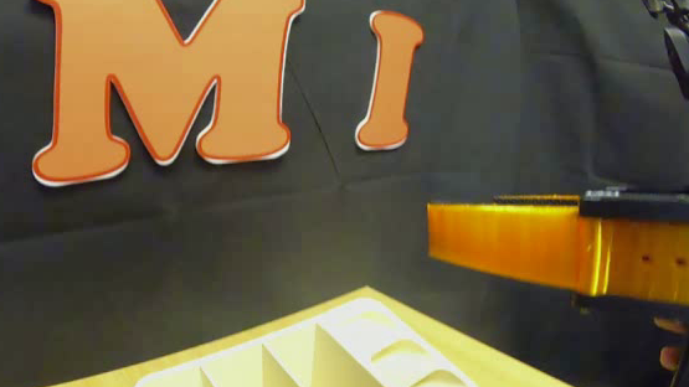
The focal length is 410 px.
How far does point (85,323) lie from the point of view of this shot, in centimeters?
I'd estimate 47.9 centimeters.

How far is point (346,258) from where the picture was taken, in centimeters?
Its depth is about 78.9 centimeters.

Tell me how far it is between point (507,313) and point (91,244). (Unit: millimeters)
Best guess: 1129 millimeters.

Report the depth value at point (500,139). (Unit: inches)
Depth: 42.3 inches.

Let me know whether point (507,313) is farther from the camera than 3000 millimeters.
no

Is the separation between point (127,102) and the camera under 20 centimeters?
no

